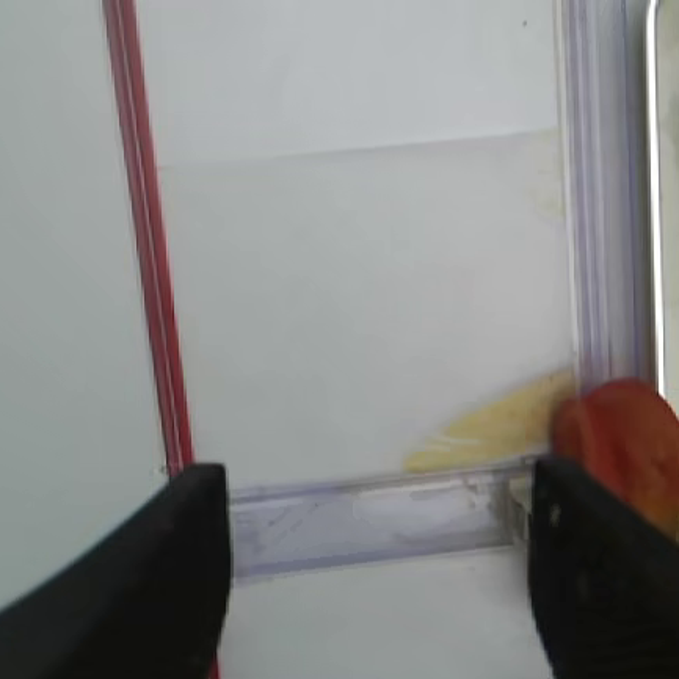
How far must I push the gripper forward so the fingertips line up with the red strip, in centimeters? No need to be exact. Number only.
17
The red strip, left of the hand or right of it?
left
